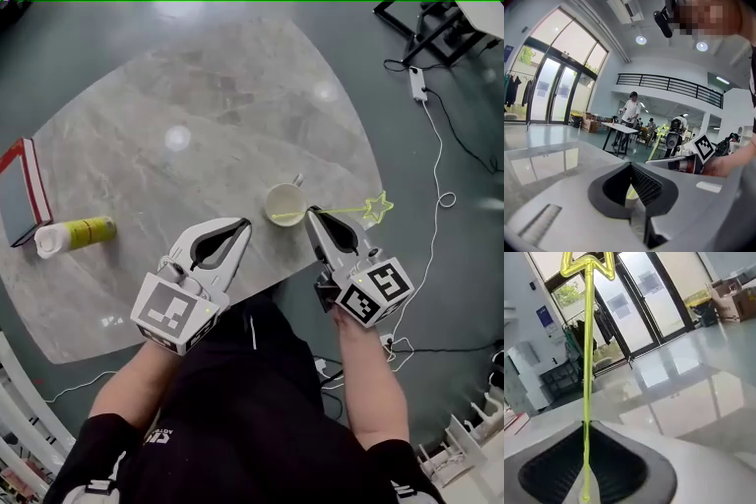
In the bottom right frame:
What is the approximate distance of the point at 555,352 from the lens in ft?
10.32

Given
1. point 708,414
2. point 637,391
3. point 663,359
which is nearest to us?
point 708,414

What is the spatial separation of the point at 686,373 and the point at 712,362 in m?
1.64

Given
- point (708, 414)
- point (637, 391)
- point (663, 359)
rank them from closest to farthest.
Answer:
1. point (708, 414)
2. point (637, 391)
3. point (663, 359)

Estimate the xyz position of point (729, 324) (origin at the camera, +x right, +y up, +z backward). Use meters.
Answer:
(1.868, 0.889, -2.605)

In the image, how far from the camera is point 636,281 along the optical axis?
9.567 ft

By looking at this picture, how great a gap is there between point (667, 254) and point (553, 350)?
336.7cm

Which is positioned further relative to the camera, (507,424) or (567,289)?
(567,289)

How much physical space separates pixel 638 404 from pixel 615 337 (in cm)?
304.0

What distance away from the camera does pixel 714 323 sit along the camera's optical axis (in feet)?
9.98

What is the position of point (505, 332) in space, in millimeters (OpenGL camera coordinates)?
(-3126, 1079, -2906)

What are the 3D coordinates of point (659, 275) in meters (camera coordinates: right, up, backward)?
(0.742, 2.117, -2.869)

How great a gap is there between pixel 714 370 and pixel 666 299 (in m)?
3.18

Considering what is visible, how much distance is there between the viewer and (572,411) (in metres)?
0.61

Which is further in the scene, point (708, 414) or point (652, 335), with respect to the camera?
point (652, 335)

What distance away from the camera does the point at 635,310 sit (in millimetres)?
3148

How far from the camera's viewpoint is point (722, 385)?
0.36 m

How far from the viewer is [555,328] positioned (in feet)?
9.66

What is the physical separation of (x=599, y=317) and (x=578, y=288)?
97.1cm

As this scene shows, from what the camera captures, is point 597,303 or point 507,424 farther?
point 597,303

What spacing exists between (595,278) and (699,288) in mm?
2347

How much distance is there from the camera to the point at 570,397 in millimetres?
3074

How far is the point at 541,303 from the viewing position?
2.71 meters
